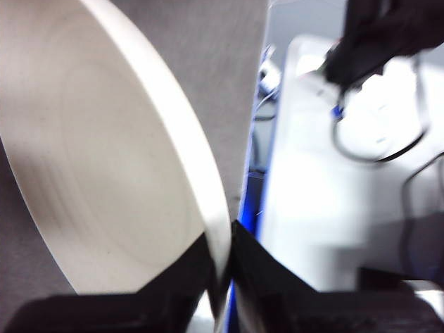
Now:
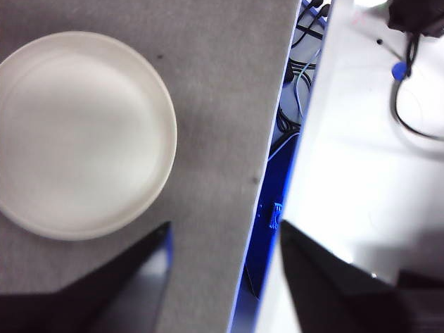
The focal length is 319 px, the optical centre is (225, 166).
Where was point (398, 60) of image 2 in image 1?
[334, 106]
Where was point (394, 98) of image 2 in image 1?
[333, 133]
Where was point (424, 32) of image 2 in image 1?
[350, 86]
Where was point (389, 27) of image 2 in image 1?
[328, 81]
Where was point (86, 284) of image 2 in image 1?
on the gripper
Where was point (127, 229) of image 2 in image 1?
hidden
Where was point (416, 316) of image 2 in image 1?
on the gripper
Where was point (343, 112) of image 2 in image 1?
[300, 143]
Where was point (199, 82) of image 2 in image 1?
hidden
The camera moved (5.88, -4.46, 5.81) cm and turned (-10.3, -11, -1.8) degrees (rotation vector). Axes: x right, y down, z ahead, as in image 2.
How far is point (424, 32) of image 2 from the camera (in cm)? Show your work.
Match in image 1: (350, 86)
Lens distortion: small
Without the rotation = (350, 86) rotated by (10.3, 11, 1.8) degrees = (444, 14)
Shift in x = 444 - 424 = 20 px
Pixels from centre = 444 - 225 = 219 px
Depth = (focal length * move right - pixels from centre * move ahead) / shift = (319 * 5.88 - 219 * 5.81) / 20 = (1875.72 - 1272.39) / 20 = 603.33 / 20 = 30.2 cm
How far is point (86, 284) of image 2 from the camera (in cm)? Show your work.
Match in image 1: it moves with the camera, so can't triangulate
Depth by eye: about 8.2 cm
